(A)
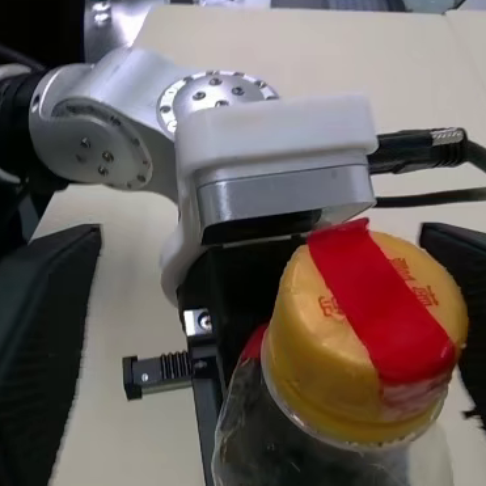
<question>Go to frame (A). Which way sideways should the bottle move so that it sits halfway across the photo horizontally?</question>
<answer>left</answer>
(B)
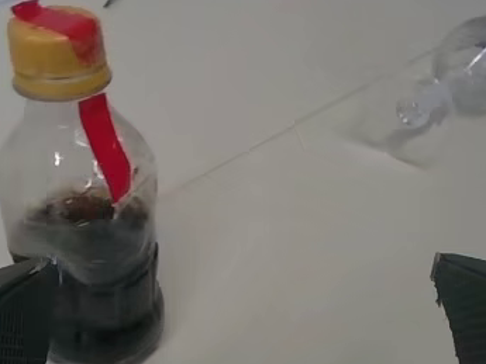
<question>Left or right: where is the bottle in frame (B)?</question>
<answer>left</answer>
